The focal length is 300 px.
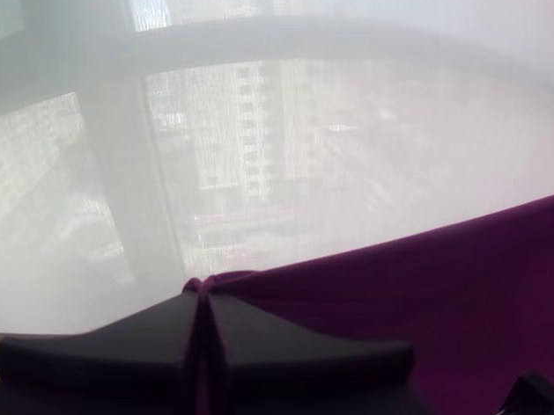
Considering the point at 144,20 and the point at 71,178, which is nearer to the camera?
the point at 144,20

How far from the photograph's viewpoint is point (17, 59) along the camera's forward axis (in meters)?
0.204

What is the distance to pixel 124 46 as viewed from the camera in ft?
0.798

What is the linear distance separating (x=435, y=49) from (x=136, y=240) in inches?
18.91

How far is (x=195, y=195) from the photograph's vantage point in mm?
346

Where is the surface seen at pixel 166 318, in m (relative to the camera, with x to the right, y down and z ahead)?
(-0.025, 0.026, 0.064)

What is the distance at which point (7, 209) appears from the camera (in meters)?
0.278

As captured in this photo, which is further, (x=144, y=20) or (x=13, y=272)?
(x=13, y=272)

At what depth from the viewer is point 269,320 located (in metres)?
0.068

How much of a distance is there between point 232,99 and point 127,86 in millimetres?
110

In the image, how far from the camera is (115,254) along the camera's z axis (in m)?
0.356

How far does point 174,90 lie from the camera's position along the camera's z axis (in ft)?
0.923

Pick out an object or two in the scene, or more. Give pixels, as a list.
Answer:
- shirt [504, 273]

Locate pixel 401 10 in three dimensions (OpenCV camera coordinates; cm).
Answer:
(17.3, -24.0, 30.1)

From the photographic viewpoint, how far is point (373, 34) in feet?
1.010

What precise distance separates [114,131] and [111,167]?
43 millimetres

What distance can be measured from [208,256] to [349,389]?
1.210ft
